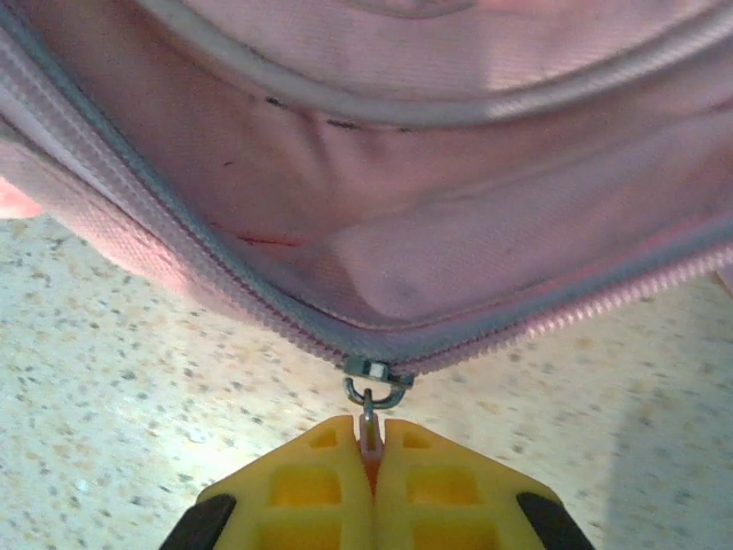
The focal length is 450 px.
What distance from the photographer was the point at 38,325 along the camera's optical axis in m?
0.150

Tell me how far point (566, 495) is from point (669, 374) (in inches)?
1.86

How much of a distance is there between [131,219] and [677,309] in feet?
0.507

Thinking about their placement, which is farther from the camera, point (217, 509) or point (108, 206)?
point (108, 206)

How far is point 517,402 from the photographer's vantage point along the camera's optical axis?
13.5cm

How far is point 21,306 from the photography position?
0.497 feet

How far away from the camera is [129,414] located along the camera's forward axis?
145 mm

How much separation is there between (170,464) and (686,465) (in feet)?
0.514

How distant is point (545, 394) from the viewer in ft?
0.440

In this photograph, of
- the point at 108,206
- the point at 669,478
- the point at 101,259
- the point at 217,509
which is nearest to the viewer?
the point at 217,509

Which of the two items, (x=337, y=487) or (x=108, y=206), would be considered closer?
(x=337, y=487)

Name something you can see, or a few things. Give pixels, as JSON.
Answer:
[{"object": "small metal slider", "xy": [377, 378]}]

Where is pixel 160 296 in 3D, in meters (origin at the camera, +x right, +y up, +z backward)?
(-0.068, -0.005, -0.147)

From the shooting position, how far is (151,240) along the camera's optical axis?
0.110 metres

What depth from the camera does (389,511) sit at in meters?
0.060

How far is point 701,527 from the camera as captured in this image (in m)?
0.127

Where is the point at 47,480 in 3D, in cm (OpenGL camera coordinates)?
(-10.5, -6.6, -14.5)

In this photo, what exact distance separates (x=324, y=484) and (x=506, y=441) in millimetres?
80
